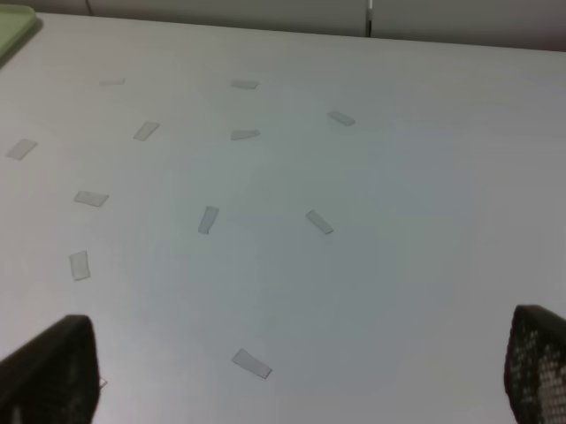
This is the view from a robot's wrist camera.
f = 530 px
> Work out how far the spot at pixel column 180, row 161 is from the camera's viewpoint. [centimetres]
Roughly 54.7 cm.
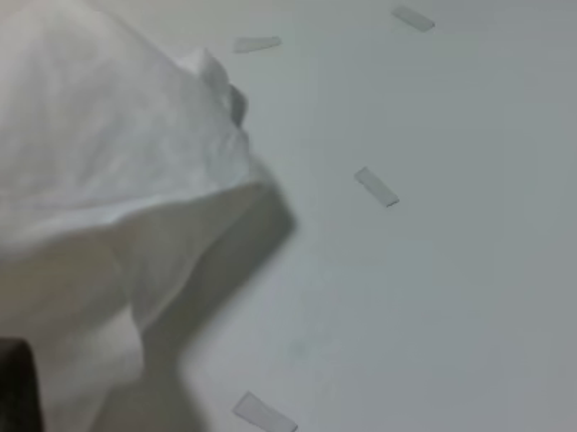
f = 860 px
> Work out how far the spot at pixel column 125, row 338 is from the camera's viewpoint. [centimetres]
Roughly 40.6 cm.
